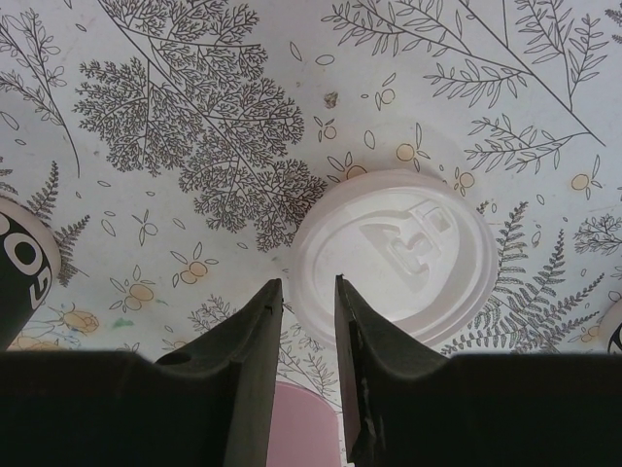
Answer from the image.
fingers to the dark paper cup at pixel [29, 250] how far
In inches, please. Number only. 5.1
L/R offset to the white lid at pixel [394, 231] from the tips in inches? right: 1.5
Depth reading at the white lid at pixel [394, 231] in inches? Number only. 6.8
